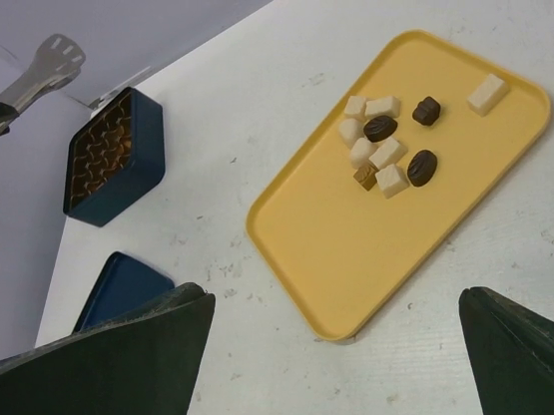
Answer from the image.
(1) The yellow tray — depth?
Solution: 17.8 inches
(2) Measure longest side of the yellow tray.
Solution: 12.2 inches
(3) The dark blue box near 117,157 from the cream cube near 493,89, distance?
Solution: 23.3 inches
